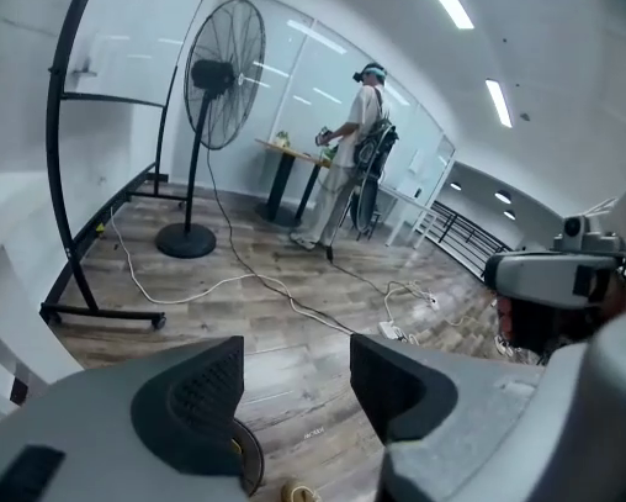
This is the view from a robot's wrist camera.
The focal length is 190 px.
Where in the image do you see a standing fan, and how far from the camera (in centimeters)? Not visible? Then just say "skip".
<211, 111>, 78cm

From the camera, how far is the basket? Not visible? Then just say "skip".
skip

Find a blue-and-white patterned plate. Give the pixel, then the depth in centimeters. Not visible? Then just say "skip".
skip

